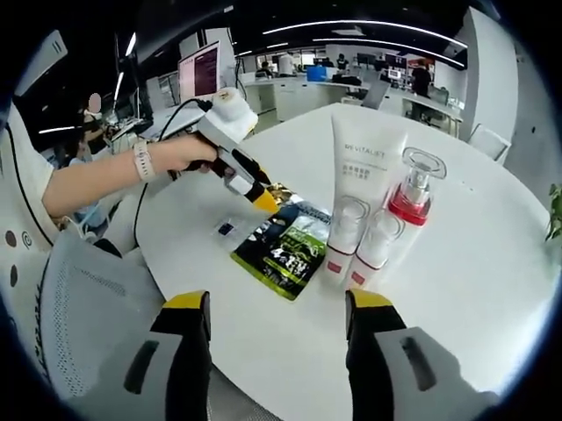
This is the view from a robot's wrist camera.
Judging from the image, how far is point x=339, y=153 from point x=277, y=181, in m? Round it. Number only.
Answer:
0.26
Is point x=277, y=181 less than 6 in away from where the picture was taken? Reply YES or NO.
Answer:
NO
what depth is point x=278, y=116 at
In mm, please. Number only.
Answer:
2825
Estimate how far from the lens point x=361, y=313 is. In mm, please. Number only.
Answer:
77
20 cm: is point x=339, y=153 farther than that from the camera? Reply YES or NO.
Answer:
NO
